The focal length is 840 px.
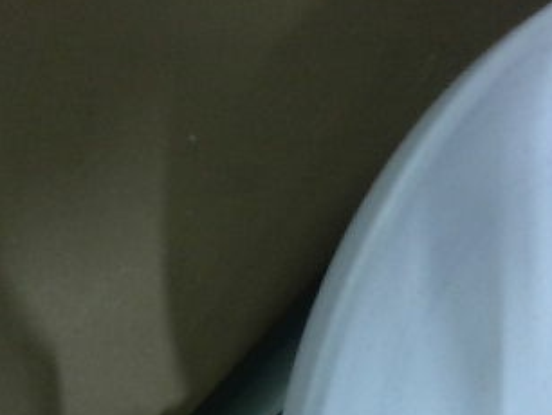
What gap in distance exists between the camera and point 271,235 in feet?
0.639

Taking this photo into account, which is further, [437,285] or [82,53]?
[437,285]

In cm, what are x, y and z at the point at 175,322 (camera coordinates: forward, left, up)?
(19.2, 2.3, -2.6)

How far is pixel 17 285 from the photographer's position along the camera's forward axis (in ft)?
0.572

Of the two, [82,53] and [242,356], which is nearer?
[82,53]

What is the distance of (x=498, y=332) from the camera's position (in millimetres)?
199

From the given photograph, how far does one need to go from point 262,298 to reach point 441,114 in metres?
0.065

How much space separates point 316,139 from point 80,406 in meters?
0.081

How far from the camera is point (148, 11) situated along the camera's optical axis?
6.59 inches

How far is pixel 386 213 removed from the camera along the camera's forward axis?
0.157 metres

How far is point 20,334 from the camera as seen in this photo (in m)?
0.178

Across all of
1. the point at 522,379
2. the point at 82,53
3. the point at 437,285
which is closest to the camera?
the point at 82,53

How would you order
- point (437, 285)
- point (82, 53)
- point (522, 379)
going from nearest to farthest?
point (82, 53), point (437, 285), point (522, 379)

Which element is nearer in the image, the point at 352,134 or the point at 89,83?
the point at 89,83

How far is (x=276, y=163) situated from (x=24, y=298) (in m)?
0.061

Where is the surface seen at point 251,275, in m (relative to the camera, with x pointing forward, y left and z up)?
(0.196, 0.006, -0.016)

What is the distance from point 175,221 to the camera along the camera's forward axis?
0.184 meters

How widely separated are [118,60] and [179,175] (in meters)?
0.027

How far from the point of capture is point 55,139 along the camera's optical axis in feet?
0.552

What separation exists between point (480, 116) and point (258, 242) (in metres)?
0.057

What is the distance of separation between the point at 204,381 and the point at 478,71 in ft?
0.315

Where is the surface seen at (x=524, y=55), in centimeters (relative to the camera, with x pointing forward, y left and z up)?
(16.5, -4.8, 2.9)

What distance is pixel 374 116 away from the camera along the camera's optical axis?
0.641 feet
